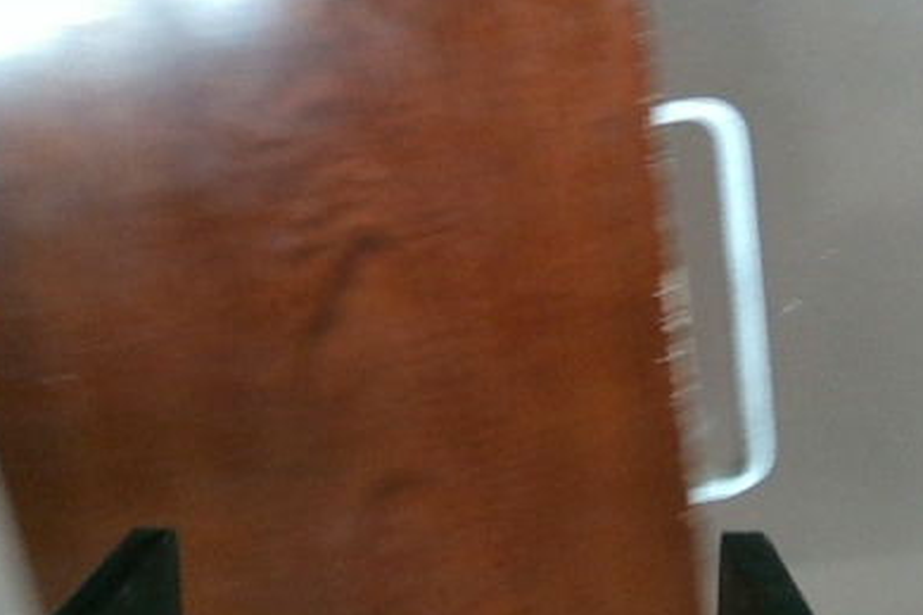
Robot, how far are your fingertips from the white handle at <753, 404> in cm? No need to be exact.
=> 41cm
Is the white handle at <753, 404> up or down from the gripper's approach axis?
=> down
